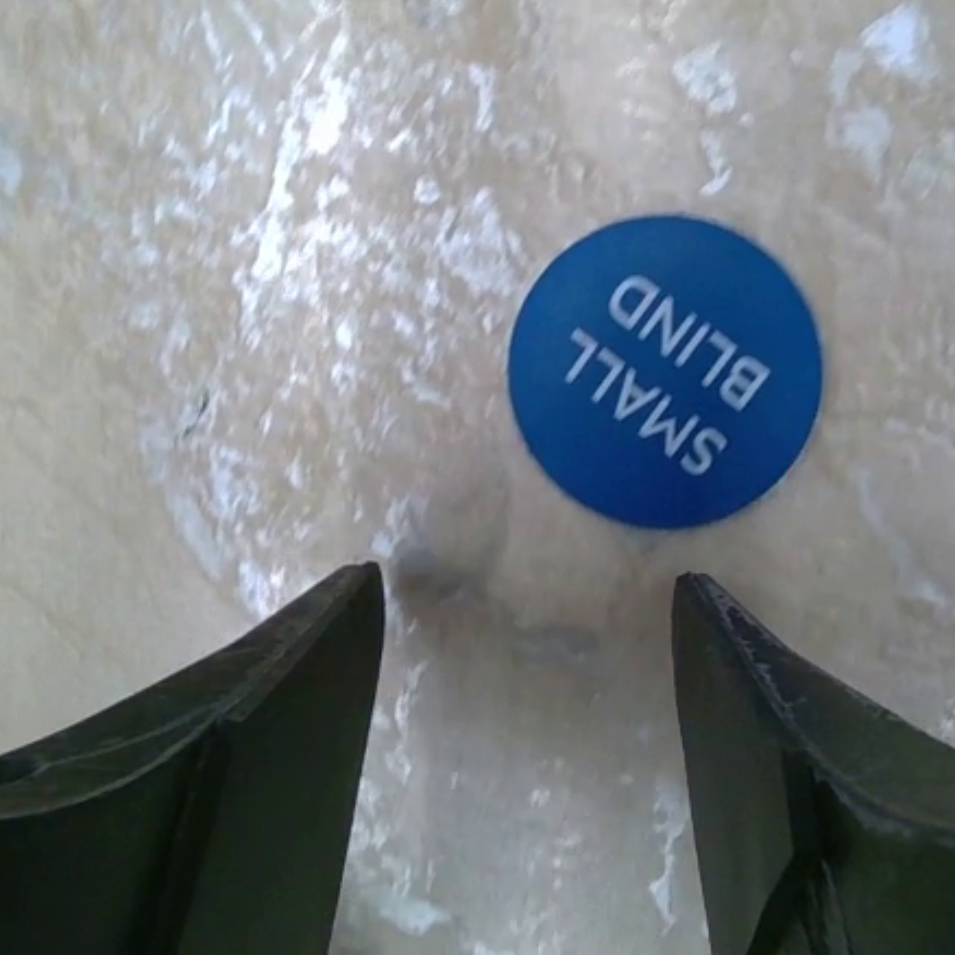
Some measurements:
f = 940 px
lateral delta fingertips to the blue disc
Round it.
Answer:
Roughly 2 cm right for the blue disc.
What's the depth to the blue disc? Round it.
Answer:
Roughly 15 cm from the viewpoint.
